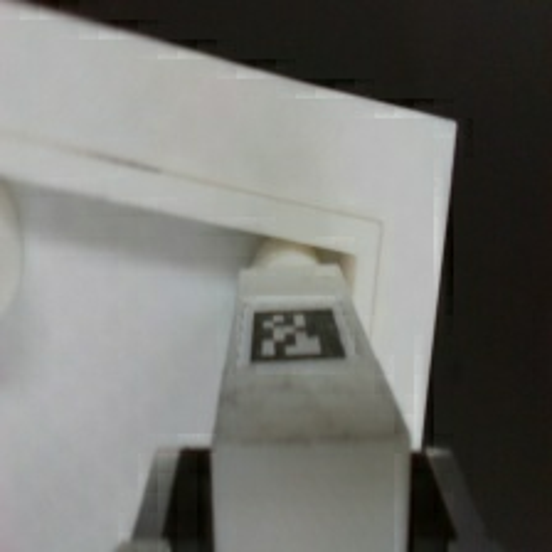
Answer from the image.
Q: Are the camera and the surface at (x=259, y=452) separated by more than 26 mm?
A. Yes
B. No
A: A
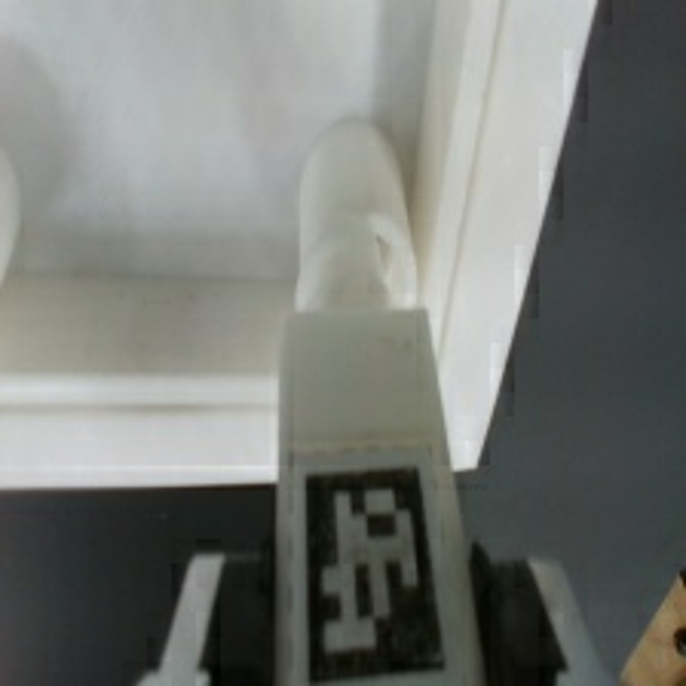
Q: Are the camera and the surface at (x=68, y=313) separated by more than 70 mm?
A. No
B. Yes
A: B
